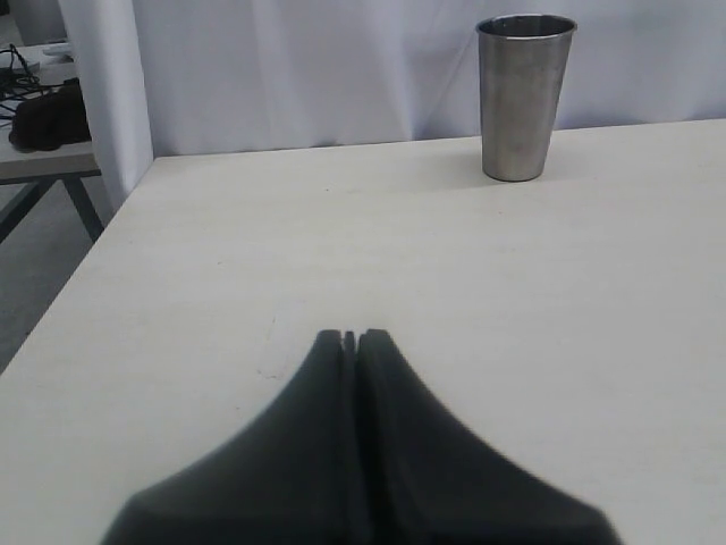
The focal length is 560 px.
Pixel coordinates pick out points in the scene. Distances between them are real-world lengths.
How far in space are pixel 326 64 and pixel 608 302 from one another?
0.396m

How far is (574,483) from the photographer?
11.35 inches

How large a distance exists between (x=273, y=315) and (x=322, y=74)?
1.073ft

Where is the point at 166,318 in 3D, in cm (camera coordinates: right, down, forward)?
(-14.7, 5.4, 42.5)

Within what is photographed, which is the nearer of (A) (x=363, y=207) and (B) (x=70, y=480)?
(B) (x=70, y=480)

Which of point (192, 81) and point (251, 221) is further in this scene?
point (192, 81)

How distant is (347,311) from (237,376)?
93 mm

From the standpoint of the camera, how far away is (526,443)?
1.016 ft

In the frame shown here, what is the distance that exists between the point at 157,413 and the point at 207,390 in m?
0.032

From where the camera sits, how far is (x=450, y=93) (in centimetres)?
65.5

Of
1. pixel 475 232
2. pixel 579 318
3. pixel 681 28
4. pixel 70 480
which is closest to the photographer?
pixel 70 480

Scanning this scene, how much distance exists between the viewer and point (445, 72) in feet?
2.107

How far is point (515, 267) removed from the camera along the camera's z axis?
0.445 metres

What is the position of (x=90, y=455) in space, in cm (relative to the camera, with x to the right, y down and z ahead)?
(-15.6, 12.1, 32.6)

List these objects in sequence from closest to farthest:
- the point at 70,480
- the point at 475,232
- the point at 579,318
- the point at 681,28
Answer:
the point at 70,480
the point at 579,318
the point at 475,232
the point at 681,28

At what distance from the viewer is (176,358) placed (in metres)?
0.388

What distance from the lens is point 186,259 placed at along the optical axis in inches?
19.38

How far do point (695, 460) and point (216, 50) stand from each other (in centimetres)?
56.7

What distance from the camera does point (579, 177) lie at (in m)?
0.563

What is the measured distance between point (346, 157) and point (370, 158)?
2.9 cm

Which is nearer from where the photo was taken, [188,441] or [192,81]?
[188,441]

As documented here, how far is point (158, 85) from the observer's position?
25.10 inches

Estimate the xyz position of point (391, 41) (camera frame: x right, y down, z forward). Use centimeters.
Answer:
(3.4, -22.7, 61.9)
